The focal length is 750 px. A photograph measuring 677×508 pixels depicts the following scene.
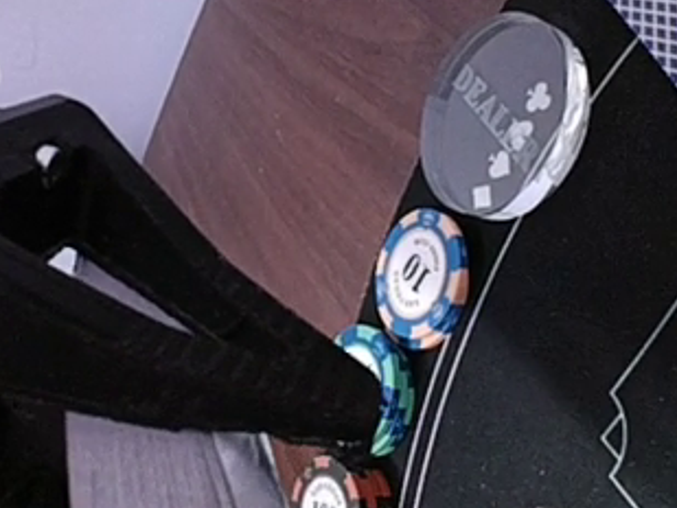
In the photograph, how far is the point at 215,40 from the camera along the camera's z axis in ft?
1.419

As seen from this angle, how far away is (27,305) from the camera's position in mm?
83

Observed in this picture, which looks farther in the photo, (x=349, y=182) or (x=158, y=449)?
(x=349, y=182)

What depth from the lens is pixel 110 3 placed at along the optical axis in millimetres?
509

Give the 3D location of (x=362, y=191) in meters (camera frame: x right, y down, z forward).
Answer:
(0.009, -0.023, 0.273)

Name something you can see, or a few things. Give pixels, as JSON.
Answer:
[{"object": "teal chip", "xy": [388, 382]}, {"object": "clear dealer disc", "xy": [505, 119]}]

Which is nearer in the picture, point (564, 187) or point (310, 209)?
point (564, 187)

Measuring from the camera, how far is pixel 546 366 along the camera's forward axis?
18.4cm

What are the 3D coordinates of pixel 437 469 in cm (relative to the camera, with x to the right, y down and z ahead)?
(2.9, 6.4, 21.1)

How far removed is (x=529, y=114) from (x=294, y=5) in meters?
0.192

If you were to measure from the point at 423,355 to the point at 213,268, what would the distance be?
0.397ft

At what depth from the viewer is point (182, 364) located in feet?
0.300

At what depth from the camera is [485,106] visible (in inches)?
8.19

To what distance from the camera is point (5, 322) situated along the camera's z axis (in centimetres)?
8.3

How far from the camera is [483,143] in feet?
0.683

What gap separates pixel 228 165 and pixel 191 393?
0.300 metres

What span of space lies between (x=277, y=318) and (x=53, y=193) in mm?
41
